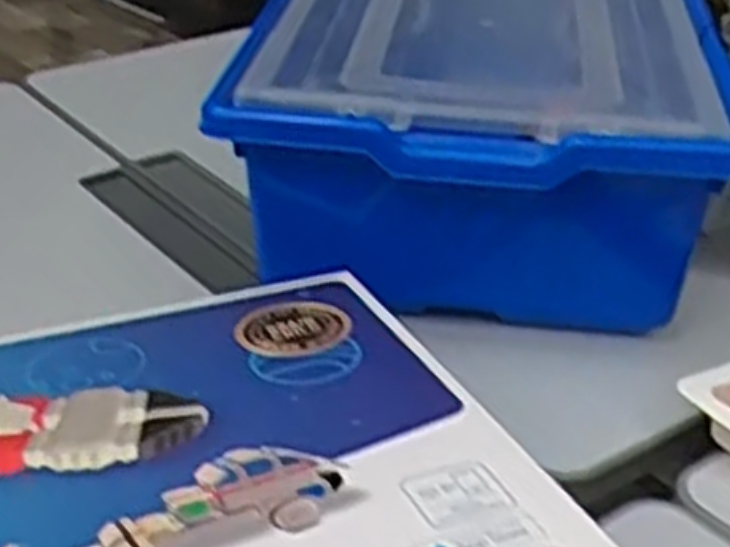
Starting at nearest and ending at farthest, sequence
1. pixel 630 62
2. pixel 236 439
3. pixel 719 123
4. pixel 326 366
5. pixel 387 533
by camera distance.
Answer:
pixel 387 533 < pixel 236 439 < pixel 326 366 < pixel 719 123 < pixel 630 62

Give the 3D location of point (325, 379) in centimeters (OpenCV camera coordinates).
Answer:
(-1.9, 5.0, 56.4)

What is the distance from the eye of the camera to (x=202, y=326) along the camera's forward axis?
0.62 meters

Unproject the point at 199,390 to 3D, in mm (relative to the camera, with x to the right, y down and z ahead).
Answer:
(-77, 55, 560)

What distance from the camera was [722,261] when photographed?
2.698 feet

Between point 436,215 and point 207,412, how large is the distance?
0.24 meters

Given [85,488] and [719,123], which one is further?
[719,123]

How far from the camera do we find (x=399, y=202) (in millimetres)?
717

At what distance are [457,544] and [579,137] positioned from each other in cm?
26.4

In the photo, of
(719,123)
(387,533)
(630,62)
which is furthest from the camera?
(630,62)

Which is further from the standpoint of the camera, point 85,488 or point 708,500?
point 708,500

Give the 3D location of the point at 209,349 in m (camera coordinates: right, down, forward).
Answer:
(-0.078, 0.038, 0.596)

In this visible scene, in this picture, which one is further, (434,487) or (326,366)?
(326,366)

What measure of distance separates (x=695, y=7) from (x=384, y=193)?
256mm

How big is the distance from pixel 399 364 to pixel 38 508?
0.18m

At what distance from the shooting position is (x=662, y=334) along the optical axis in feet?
2.35

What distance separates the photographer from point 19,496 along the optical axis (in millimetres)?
481

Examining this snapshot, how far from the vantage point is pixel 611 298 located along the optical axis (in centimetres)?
71.2

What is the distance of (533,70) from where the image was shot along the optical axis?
74.8cm

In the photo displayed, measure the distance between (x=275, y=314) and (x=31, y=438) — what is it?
0.15m

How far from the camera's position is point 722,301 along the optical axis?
30.04 inches

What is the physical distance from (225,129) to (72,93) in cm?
51.8

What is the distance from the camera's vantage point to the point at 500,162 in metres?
0.65
